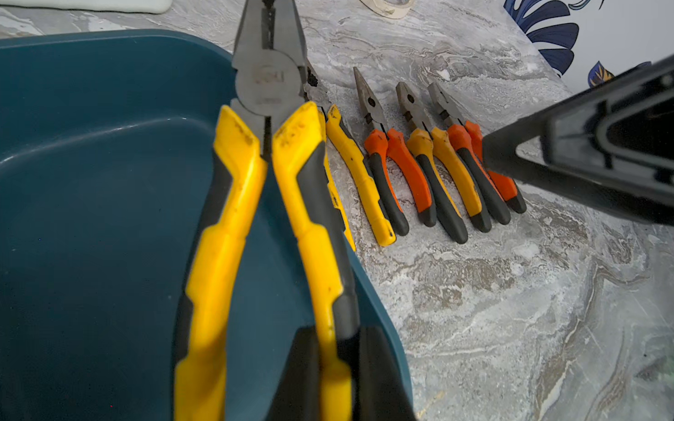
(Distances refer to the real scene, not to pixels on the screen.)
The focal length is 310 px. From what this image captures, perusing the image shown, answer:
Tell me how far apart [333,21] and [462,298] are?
11.93 inches

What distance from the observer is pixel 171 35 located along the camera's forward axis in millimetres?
175

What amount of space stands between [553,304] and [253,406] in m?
0.281

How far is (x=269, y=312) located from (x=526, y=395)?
211mm

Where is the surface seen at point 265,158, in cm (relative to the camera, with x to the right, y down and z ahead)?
(-2.0, -1.4, 8.6)

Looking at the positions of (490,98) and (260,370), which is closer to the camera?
(260,370)

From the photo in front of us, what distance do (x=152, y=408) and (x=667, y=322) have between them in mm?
507

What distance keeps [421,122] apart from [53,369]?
30.3 cm

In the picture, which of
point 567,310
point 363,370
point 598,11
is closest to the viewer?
point 363,370

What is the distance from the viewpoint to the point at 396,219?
0.248m

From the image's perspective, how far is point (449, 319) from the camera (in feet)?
0.821

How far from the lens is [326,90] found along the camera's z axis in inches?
10.75

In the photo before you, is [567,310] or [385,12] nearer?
[567,310]

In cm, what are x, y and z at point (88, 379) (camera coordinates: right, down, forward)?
(-11.7, 7.3, 15.5)

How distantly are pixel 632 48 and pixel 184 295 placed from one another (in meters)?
0.719

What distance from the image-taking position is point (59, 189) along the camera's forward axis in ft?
0.574

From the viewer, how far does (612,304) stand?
0.332 meters

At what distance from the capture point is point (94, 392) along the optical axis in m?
0.154

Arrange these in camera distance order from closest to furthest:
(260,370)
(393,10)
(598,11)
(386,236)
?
1. (260,370)
2. (386,236)
3. (393,10)
4. (598,11)

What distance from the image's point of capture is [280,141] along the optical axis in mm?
83

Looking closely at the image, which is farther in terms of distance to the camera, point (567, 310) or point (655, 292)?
point (655, 292)

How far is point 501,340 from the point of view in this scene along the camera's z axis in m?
0.261

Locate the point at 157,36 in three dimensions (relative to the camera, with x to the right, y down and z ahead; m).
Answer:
(-0.106, -0.096, 0.172)
